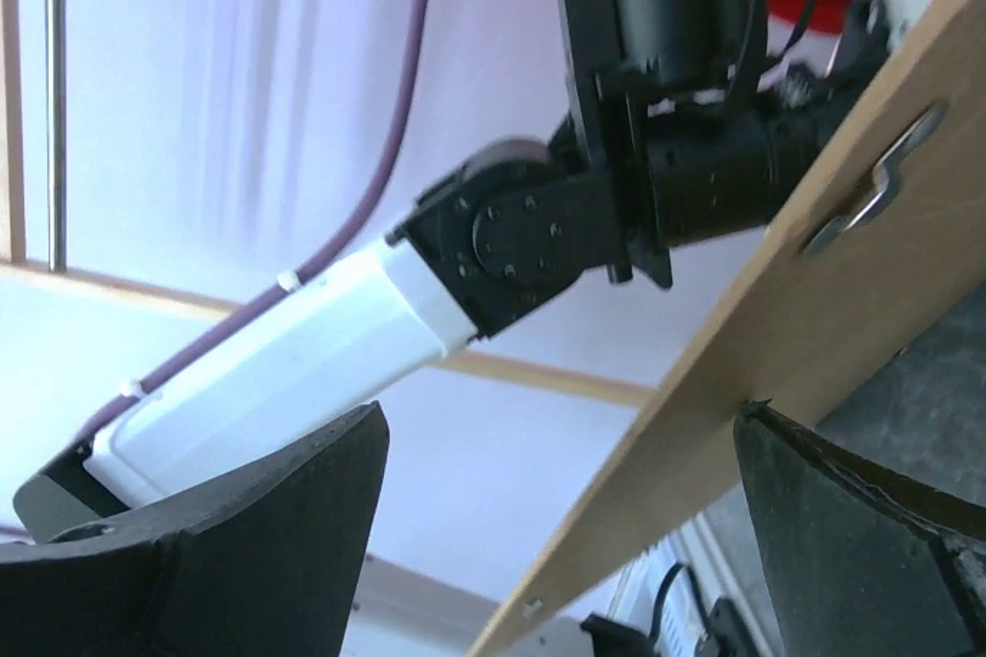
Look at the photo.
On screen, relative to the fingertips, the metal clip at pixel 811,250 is higher.
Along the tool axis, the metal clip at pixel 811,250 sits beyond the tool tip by 0.3 inches.
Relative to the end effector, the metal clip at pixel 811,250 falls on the right.
